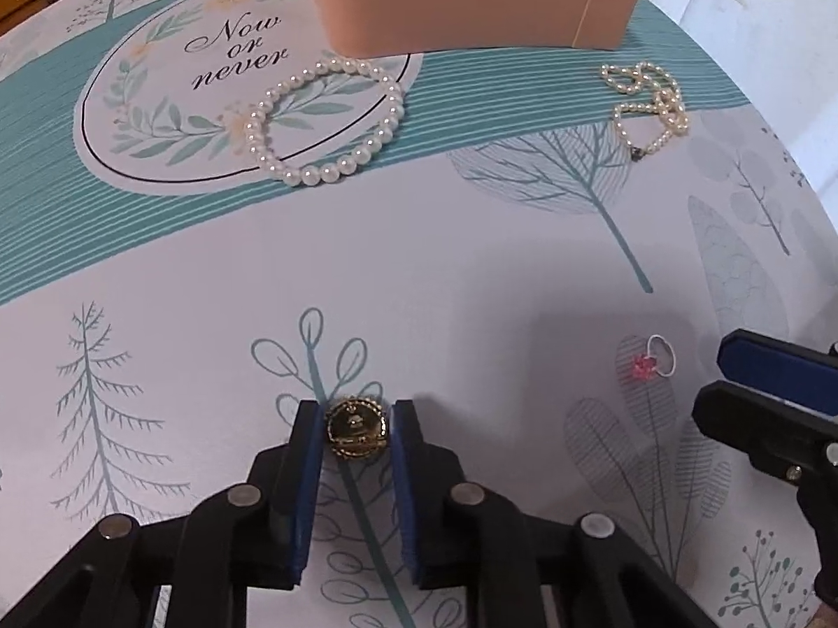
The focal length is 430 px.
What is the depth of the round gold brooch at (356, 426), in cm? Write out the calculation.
Real size ≈ 1.9 cm
Endpoints: (356, 397), (356, 459)
Apparent size = 459 − 397 = 62 px
Depth = focal length × real size / apparent size = 430 × 1.9 / 62 = 13.2 cm
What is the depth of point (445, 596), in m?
0.11
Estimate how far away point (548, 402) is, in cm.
13.0
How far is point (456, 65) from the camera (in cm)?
19.2
